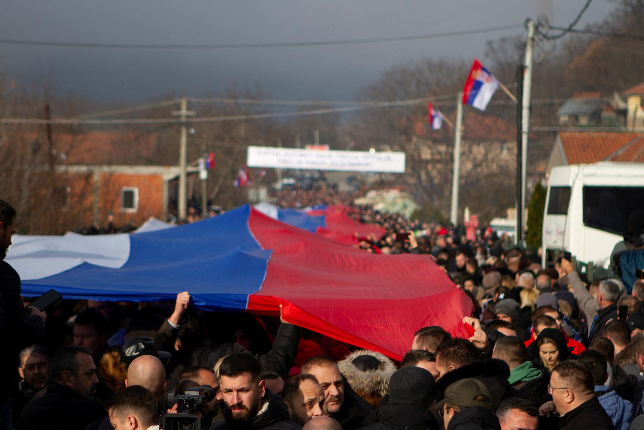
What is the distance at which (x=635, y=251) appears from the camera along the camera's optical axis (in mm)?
8813

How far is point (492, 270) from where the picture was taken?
12.5 meters

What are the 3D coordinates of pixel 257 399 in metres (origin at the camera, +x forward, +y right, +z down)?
(4.29, -0.36, 1.02)

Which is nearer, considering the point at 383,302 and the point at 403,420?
the point at 403,420

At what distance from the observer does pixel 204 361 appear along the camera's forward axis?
6.66m

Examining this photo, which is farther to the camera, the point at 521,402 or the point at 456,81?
the point at 456,81

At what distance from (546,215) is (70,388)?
1574cm

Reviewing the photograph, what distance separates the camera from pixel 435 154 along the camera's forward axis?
185 ft

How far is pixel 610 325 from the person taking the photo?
7018mm

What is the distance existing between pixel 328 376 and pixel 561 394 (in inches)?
59.3

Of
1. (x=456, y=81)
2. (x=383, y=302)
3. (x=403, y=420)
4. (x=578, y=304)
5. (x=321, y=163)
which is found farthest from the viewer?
(x=456, y=81)

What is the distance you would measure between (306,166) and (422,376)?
1510 inches

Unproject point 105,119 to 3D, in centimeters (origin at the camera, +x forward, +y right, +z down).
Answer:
(6275, -1760, -778)

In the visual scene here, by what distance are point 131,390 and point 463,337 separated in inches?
178

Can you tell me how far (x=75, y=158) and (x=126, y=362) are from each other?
41439mm

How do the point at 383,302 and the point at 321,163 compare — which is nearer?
the point at 383,302

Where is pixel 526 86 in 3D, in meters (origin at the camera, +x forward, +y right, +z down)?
(20.87, 5.46, -3.42)

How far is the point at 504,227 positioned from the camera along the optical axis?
108 feet

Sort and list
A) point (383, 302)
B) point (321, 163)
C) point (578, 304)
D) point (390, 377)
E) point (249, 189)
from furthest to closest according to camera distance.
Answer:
point (249, 189)
point (321, 163)
point (578, 304)
point (383, 302)
point (390, 377)

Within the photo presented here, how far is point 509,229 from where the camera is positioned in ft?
107

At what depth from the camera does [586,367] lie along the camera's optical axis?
499 centimetres

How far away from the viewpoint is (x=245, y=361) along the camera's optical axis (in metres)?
4.33

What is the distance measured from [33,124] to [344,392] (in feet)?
109
